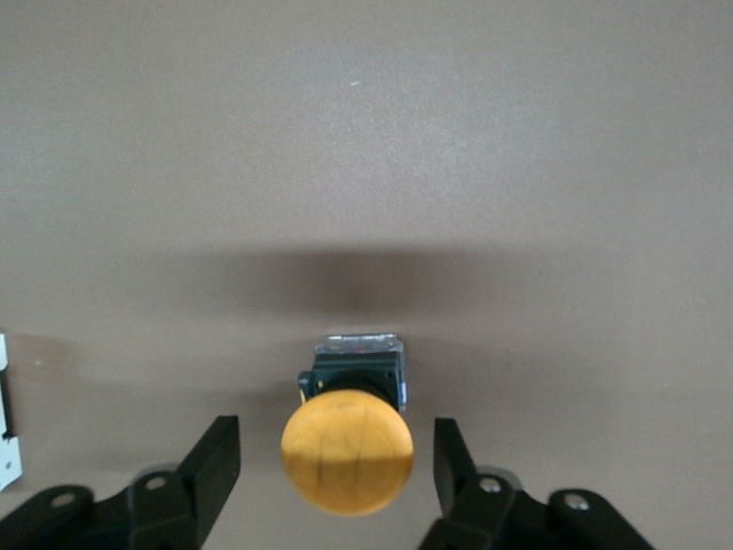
Do you think the spot at (196, 411) or the yellow button at (348, 449) is closer to the camera? Write missing for anything that's not in the picture. yellow button at (348, 449)
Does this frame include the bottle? no
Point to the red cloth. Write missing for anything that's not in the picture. missing
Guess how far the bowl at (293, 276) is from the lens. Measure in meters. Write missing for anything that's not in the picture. missing
Report the depth value at the spot at (677, 513). Measure in meters. 0.208
